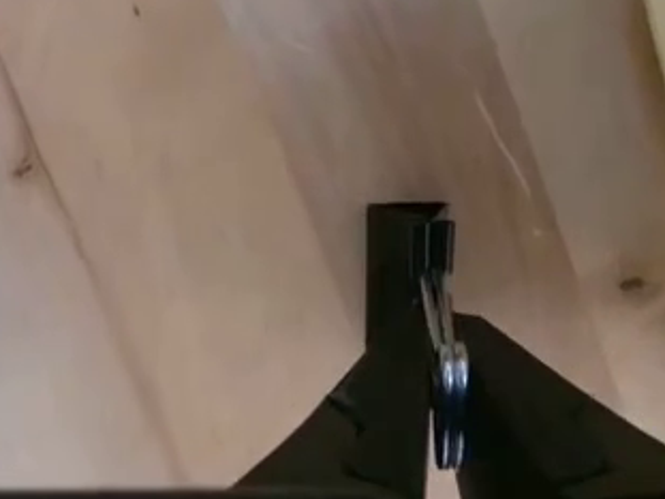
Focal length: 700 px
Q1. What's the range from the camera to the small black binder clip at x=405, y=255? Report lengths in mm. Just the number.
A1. 127

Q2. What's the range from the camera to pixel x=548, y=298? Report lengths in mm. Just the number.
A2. 134

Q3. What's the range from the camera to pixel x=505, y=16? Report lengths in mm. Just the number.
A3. 122

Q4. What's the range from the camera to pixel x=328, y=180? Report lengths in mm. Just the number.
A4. 134

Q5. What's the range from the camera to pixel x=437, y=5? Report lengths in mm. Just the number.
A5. 123

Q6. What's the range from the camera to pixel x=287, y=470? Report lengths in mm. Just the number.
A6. 62

